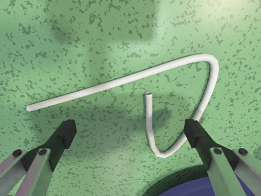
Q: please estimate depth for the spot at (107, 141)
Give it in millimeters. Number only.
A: 163
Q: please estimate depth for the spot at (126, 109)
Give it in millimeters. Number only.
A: 146
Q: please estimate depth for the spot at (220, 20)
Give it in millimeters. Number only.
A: 114
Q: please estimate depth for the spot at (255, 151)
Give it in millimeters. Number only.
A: 173
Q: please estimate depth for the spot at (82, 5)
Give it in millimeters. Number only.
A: 108
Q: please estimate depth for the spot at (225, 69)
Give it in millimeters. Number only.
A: 130
